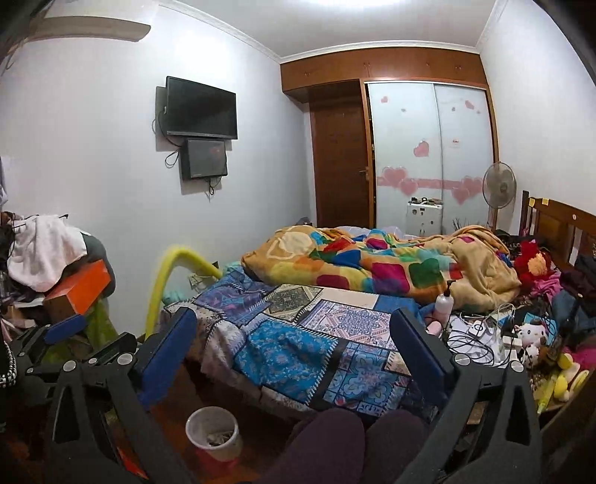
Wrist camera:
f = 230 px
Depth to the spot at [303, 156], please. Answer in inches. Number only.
123.7
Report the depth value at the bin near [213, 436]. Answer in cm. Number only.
63.1
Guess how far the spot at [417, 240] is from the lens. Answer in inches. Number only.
53.8
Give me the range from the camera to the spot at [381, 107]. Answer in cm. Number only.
205.5
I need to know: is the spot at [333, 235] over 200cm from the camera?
No.
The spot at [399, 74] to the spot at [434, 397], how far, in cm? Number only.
285.2
